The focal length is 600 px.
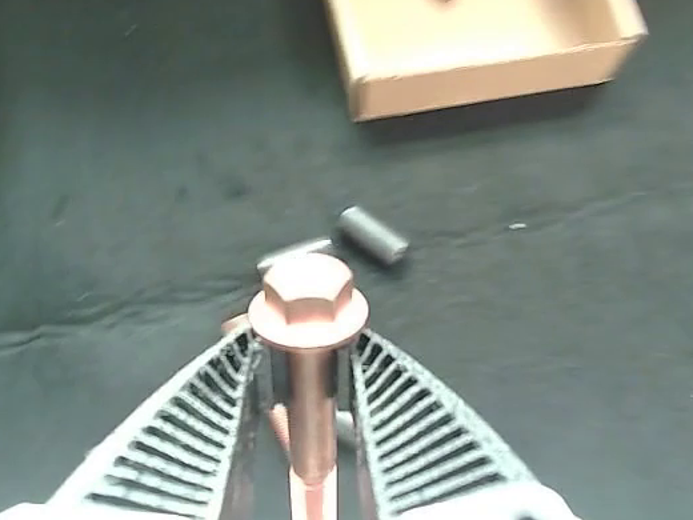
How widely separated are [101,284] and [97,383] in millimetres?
48

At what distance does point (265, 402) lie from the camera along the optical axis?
0.393ft

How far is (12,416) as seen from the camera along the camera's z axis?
0.286 metres

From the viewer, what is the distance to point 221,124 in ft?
1.116

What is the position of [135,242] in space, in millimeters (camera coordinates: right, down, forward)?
(-108, -9, 312)

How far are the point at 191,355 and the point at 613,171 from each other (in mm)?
250

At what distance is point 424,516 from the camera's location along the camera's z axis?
0.078 meters

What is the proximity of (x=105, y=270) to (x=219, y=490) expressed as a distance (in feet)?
0.807

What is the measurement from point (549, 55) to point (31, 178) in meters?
0.286

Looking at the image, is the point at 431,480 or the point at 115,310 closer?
the point at 431,480

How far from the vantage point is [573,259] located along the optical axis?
0.325 metres

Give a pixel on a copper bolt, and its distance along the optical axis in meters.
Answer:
(304, 339), 0.113 meters

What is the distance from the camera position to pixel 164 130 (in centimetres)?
33.7

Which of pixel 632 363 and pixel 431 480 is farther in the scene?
pixel 632 363

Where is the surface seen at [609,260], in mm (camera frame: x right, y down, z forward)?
(143, 0, 328)

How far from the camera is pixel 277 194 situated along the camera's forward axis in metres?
0.327

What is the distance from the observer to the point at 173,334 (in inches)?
11.90
